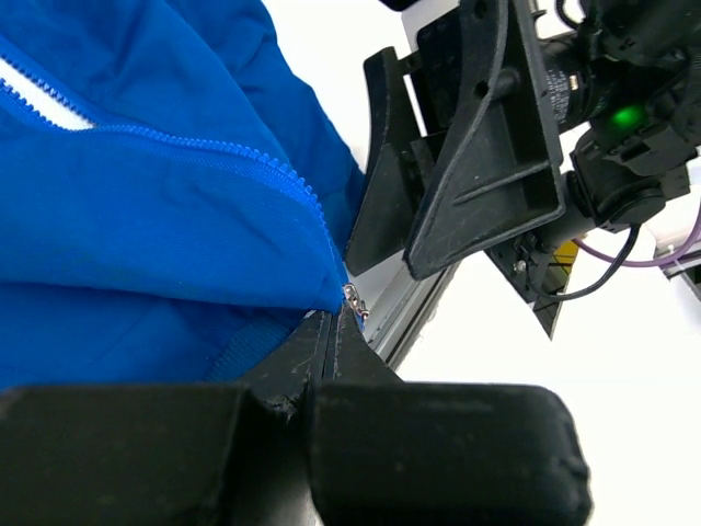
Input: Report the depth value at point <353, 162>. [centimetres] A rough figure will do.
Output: 29 centimetres
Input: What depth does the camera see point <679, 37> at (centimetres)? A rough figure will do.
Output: 21 centimetres
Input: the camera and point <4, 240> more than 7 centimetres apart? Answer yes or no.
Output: yes
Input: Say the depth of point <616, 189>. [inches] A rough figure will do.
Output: 14 inches
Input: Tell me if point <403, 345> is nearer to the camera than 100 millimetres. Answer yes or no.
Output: no
